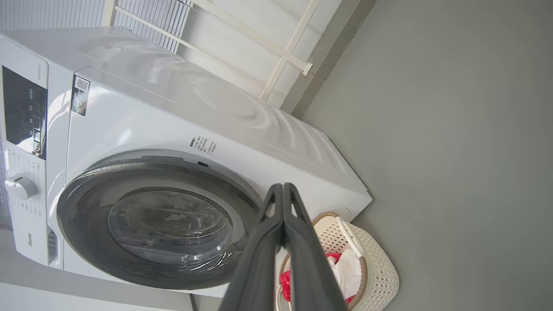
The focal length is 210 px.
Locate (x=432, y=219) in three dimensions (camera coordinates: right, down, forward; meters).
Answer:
(0.367, 0.108, 0.485)

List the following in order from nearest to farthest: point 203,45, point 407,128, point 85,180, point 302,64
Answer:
point 85,180, point 407,128, point 203,45, point 302,64

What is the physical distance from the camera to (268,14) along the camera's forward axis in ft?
3.90

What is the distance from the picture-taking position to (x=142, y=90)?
0.41 meters

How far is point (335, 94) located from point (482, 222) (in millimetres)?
916

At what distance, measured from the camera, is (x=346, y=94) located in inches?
40.78

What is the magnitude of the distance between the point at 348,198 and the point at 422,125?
305 millimetres

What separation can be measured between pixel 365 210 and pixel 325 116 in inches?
25.09

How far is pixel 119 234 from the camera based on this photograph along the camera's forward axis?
531 millimetres

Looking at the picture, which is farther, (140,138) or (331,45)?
(331,45)

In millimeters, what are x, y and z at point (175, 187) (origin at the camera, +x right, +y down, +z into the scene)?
(-204, 29, 438)

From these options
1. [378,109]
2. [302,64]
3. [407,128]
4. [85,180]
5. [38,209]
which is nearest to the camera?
[85,180]

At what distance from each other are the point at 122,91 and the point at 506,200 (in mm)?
728

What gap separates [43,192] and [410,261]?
2.777ft

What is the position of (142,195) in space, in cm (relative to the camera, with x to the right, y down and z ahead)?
(-29.6, 5.0, 47.4)

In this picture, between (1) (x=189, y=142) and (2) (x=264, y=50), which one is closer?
(1) (x=189, y=142)

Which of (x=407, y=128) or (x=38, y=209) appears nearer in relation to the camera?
(x=38, y=209)

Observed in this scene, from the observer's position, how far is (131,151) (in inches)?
16.60

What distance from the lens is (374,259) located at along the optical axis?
43.2 centimetres

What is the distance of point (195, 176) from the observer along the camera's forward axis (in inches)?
16.28

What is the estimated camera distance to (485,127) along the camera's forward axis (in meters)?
0.45

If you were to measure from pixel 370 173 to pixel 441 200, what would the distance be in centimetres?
24.7

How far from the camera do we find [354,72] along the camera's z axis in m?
1.04
